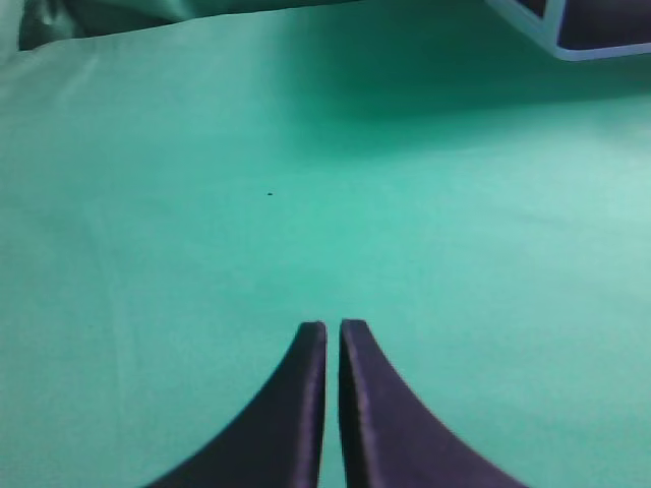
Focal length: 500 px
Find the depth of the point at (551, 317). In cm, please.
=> Looks like 27 centimeters.
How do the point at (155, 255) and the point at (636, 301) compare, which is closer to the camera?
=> The point at (636, 301) sits closer.
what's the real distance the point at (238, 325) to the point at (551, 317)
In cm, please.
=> Close to 17 centimeters.
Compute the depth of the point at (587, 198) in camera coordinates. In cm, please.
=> Approximately 35 centimeters.
